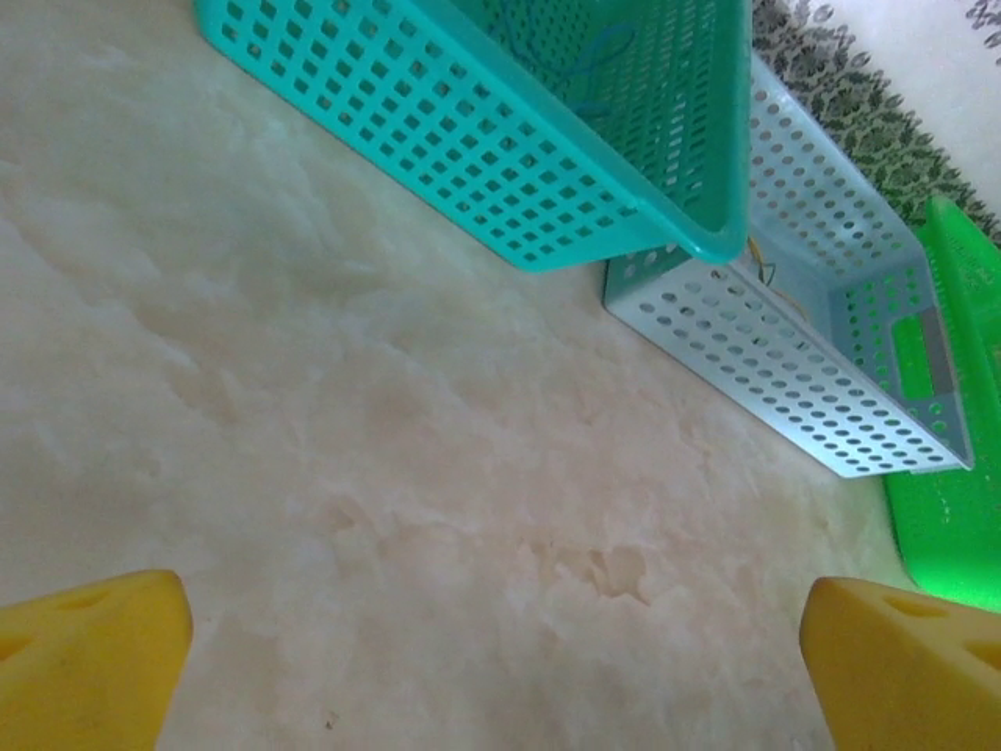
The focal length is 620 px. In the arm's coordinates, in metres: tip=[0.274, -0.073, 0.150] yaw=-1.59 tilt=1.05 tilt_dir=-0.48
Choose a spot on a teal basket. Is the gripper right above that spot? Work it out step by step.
Teal basket: at (574, 132)
Going straight down, the gripper lands at: (224, 633)
Offset right in the image ≈ 0.055 m
Offset up in the image ≈ 0.156 m
Image right, in the arm's axes = (cos(yaw), sin(yaw)) = (cos(-1.59), sin(-1.59)) = (-0.019, -1.000)
Image up, in the arm's axes = (-sin(yaw), cos(yaw)) = (1.000, -0.019)
Move = offset right × image right + offset up × image up = 0.055 × (-0.019, -1.000) + 0.156 × (1.000, -0.019) = (0.155, -0.058) m
Target = tip + move = (0.274, -0.073) + (0.155, -0.058) = (0.429, -0.131) m
Length of the move = √(0.155² + (-0.058)²) = 0.165 m
Lined up (within 0.02 m)? 0.165 ≥ 0.02, so no
